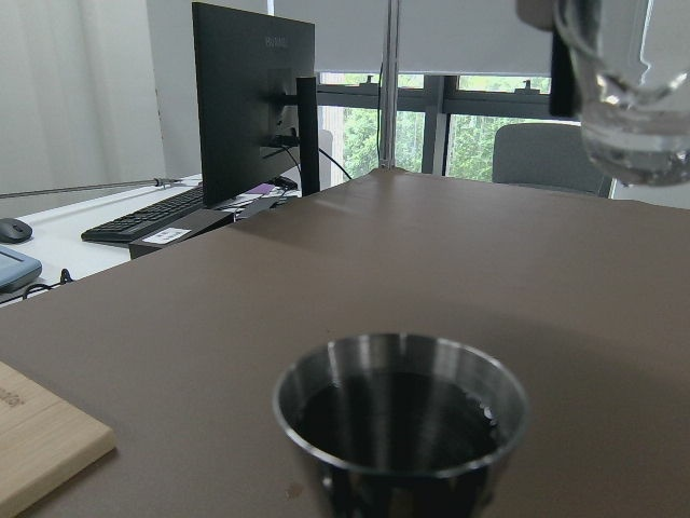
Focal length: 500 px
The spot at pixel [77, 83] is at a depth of 228.4 centimetres.
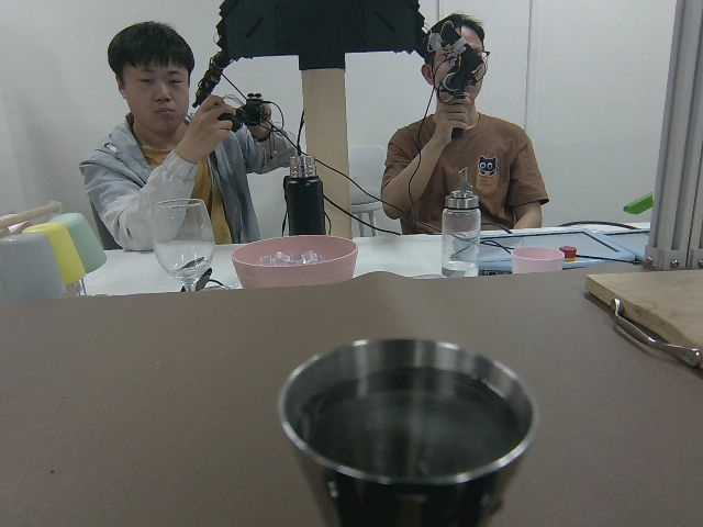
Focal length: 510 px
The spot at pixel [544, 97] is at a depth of 240.3 centimetres.
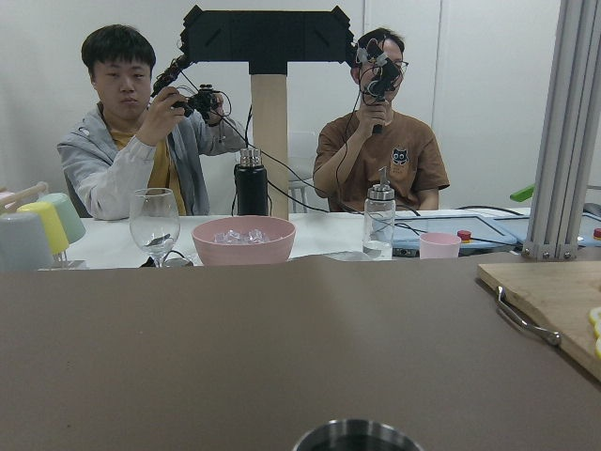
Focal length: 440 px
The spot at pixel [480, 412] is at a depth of 33.1 centimetres.
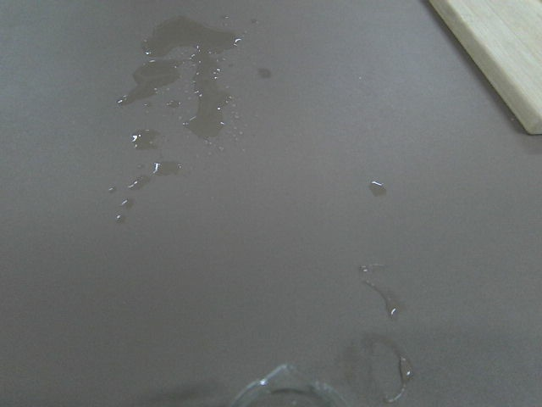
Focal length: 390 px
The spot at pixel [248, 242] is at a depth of 23.7 centimetres.
